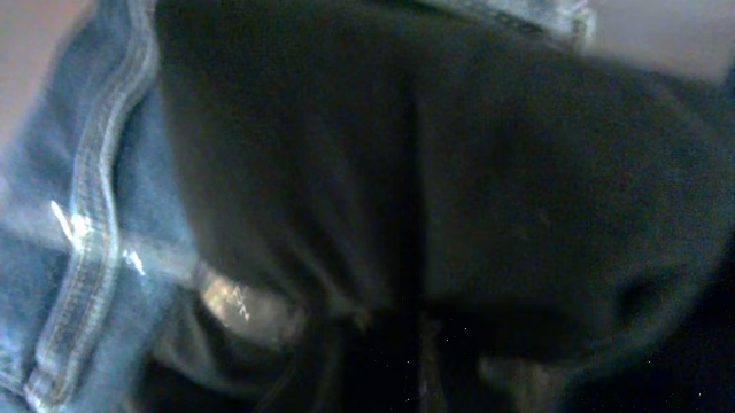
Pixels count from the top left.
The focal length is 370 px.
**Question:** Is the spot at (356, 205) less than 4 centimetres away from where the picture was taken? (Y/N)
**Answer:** N.

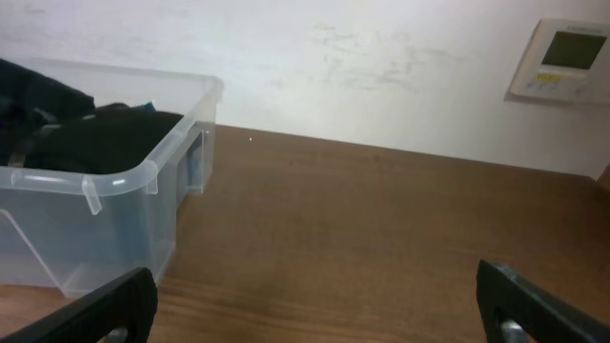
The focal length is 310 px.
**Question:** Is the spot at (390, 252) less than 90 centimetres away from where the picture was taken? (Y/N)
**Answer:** Y.

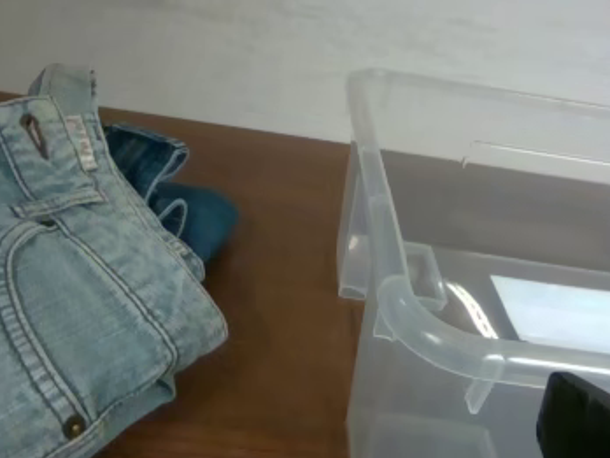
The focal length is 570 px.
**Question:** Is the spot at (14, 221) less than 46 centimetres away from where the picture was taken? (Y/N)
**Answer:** Y.

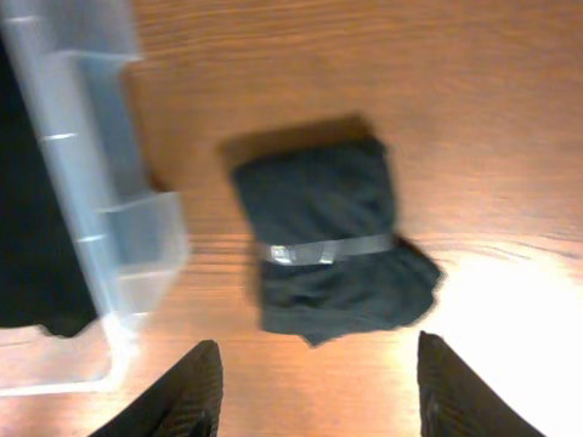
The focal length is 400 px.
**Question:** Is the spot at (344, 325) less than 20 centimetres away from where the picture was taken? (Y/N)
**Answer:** N.

